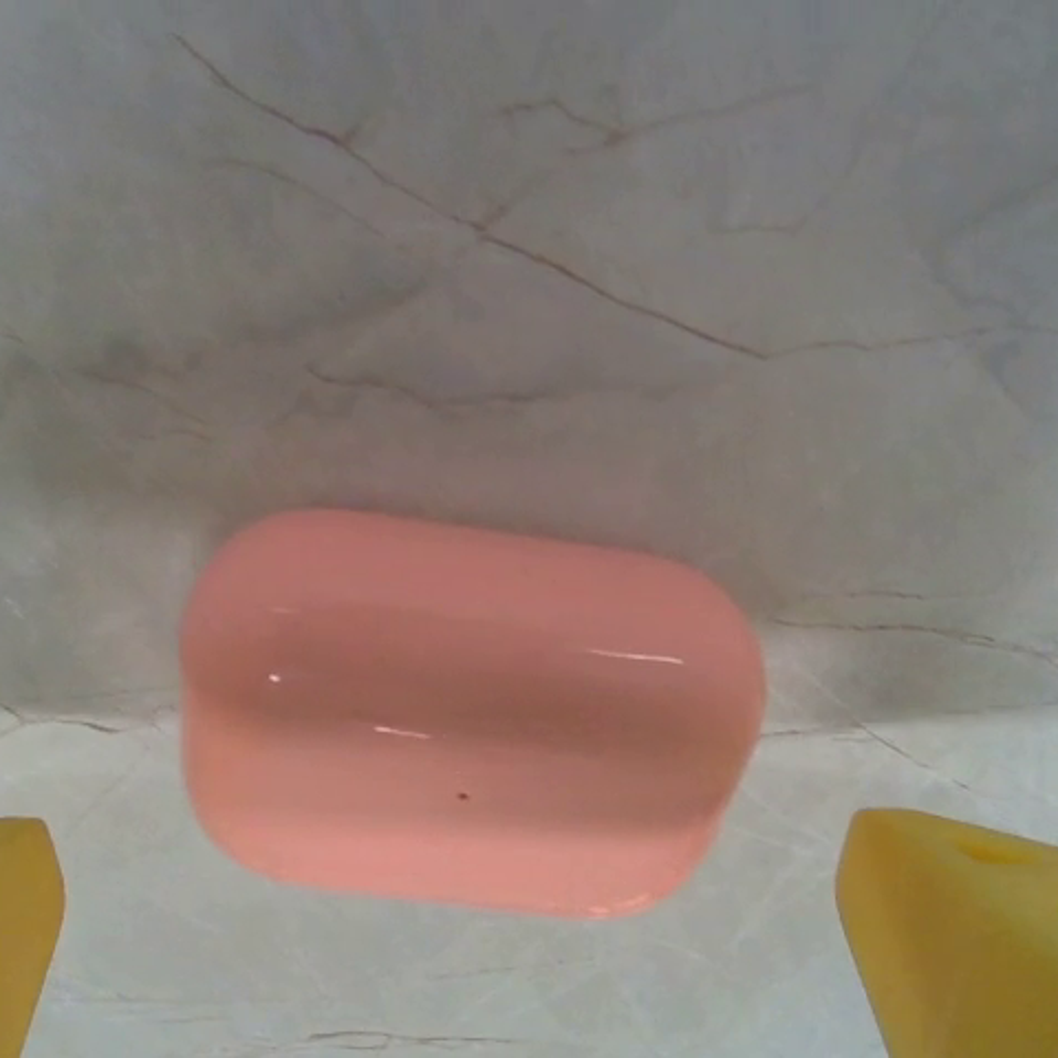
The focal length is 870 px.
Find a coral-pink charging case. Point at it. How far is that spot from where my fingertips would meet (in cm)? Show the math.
Where the fingertips would meet: pixel (446, 858), depth ≈ 9.3 cm
Coral-pink charging case: pixel (470, 710), depth ≈ 8.2 cm
Forward = object depth − fingertip depth = 8.2 − 9.3 = -1.1 cm
Right of the fingertips ≈ 0.2 cm
Down from the fingertips ≈ -1.8 cm
Total distance = √(forward² + right² + down²) = √((-1.1)² + 0.2² + (-1.8)²) = 2.1 cm
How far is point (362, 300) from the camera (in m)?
0.08
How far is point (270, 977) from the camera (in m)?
0.13
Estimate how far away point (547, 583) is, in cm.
8.7
